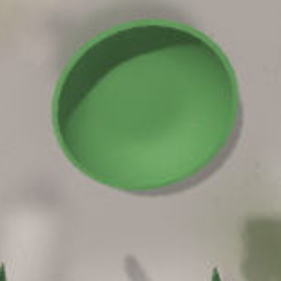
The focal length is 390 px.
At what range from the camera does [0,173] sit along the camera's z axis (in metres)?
0.25

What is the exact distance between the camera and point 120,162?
0.788 ft

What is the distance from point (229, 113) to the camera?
22.1 cm

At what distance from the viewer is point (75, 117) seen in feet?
0.73
